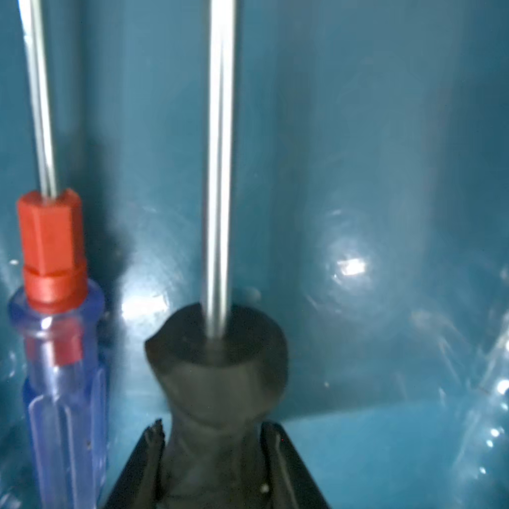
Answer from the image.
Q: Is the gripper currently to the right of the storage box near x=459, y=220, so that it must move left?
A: no
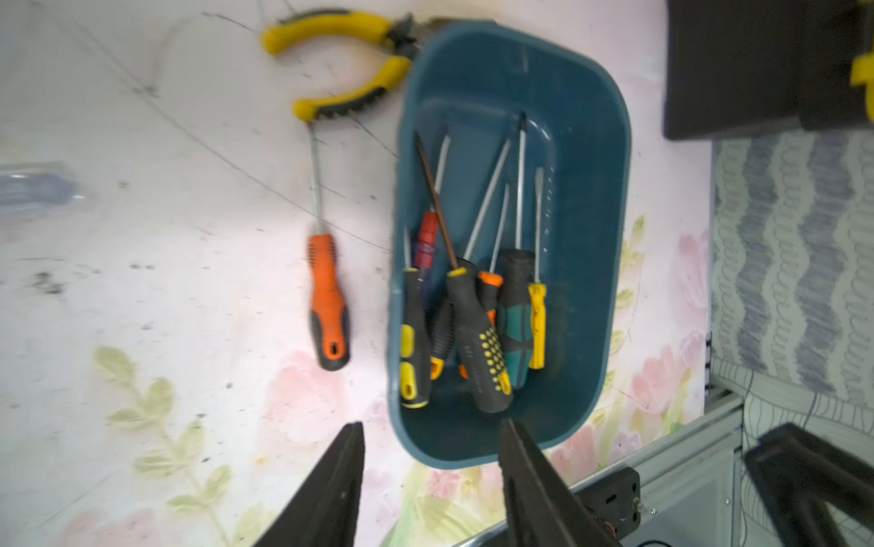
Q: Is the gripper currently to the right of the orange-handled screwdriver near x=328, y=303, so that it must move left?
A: yes
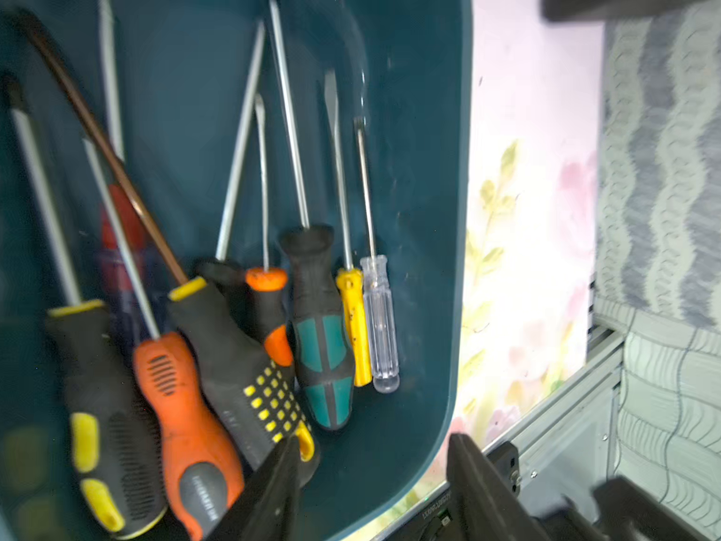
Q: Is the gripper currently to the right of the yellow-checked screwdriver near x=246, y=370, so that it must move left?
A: yes
